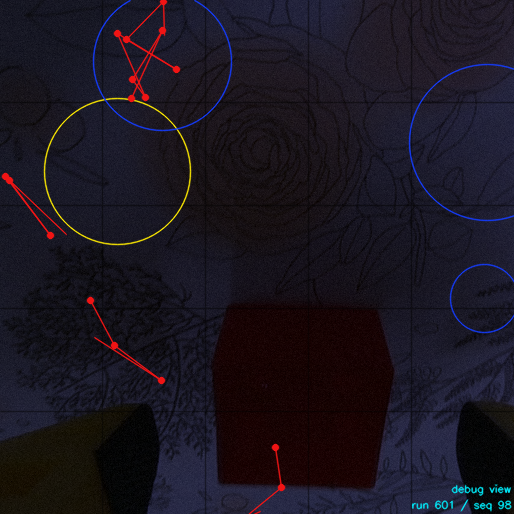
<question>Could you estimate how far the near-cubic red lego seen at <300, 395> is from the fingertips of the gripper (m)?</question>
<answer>0.013 metres</answer>
